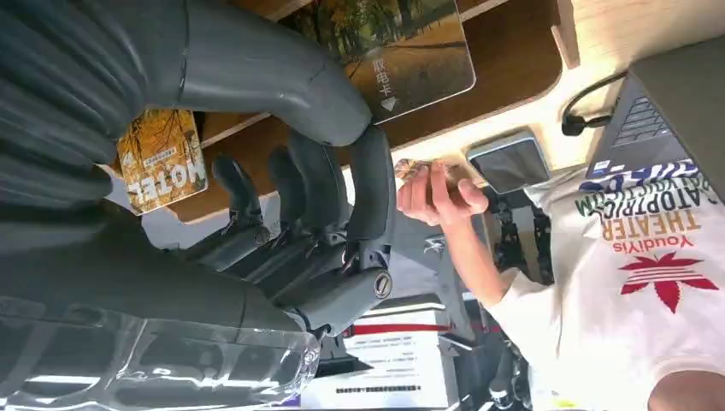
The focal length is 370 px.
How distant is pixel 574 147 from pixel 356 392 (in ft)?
20.16

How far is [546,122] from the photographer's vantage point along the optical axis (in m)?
0.40

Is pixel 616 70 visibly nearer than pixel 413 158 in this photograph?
Yes

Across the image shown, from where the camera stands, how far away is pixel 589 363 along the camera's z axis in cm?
67.6

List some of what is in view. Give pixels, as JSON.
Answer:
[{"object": "autumn-picture card", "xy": [407, 51]}]

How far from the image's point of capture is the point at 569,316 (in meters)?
0.70

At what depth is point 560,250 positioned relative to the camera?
2.526 feet

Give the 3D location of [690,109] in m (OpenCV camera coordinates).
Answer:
(0.239, -0.073, 0.267)

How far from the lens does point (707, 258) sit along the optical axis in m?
0.65

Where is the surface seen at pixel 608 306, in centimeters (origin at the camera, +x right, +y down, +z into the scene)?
(45.6, 18.1, 68.1)

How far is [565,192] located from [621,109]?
0.46m

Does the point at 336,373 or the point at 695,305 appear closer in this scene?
the point at 695,305

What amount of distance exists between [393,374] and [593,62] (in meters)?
6.13

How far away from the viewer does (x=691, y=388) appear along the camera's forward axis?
0.59m

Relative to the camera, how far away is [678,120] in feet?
0.87

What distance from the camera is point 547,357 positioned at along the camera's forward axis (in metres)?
0.72

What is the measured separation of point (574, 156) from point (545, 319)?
37.5 centimetres

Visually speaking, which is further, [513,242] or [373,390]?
[373,390]
